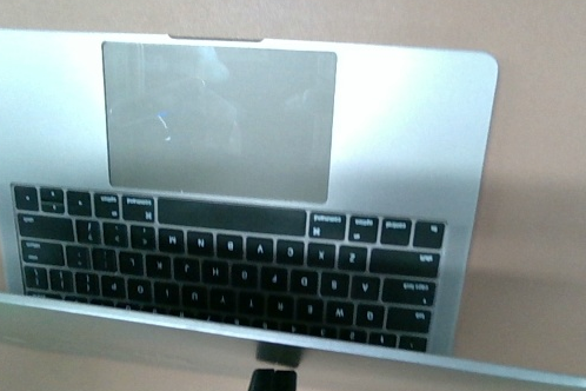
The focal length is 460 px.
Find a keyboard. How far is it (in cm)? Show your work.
Position in the image: (335, 276)
Opposite edges: (19, 247), (436, 287)
Span in the image = √((436 − 19)² + (287 − 247)²) = 419 px
Real span ≈ 27.4 cm
Distance from the camera = focal length × real span ÷ span in the image = 460 × 27.4 ÷ 419 = 30.1 cm
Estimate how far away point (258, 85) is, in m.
0.26
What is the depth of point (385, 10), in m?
0.24
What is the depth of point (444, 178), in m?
0.26
